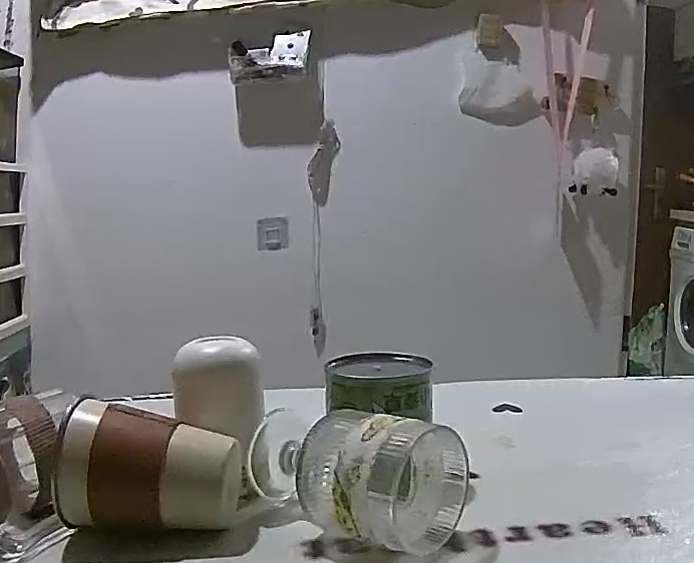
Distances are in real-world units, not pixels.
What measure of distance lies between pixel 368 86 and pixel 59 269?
2.088ft

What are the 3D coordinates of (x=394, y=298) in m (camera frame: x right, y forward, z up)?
(0.085, 1.354, -0.030)

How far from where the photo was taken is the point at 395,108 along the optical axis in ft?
4.32

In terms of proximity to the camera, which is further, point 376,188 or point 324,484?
point 376,188

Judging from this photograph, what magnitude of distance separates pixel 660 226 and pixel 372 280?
2.51 meters

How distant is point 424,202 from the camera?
1.34 m

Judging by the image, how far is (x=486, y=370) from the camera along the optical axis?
1.37 metres

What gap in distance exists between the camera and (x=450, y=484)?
40.5 cm

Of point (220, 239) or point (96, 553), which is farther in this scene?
point (220, 239)

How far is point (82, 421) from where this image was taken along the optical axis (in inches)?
16.65

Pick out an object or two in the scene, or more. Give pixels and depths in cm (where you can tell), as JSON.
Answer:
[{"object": "white rounded jar", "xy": [217, 383], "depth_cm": 47.2}, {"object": "brown-and-cream cup", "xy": [146, 466], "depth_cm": 41.1}, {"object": "green tin", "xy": [379, 388], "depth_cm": 47.0}, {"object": "clear ribbed glass", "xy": [387, 483]}]

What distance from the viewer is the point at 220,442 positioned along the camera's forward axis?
0.43 m

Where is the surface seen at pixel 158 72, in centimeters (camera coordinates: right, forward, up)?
(-34.7, 129.0, 38.2)

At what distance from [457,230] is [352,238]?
0.19 metres

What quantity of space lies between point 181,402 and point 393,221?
899 millimetres

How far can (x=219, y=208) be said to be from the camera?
4.350ft

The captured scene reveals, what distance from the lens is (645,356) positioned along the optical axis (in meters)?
3.38
